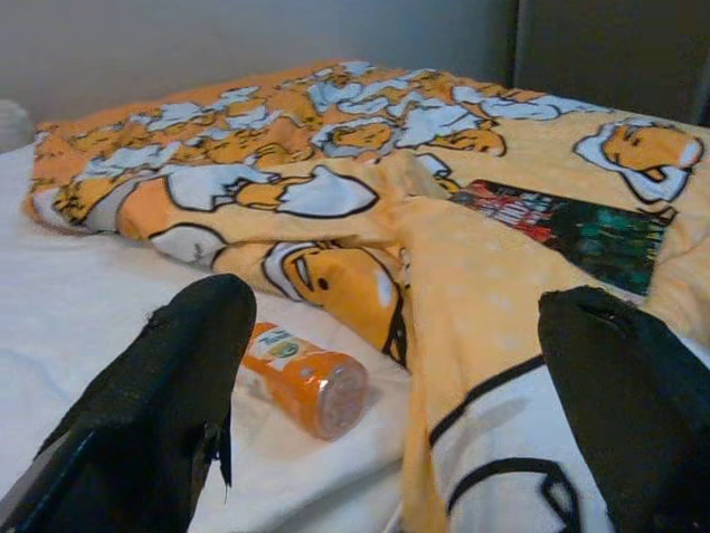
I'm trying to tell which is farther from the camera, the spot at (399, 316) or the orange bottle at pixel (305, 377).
the spot at (399, 316)
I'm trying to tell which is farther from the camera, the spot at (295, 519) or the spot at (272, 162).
the spot at (272, 162)
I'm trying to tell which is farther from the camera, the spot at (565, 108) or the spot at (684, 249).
the spot at (565, 108)
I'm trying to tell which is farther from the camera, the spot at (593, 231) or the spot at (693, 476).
the spot at (593, 231)
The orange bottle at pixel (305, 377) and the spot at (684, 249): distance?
360 millimeters
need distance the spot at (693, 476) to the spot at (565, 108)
790 millimeters
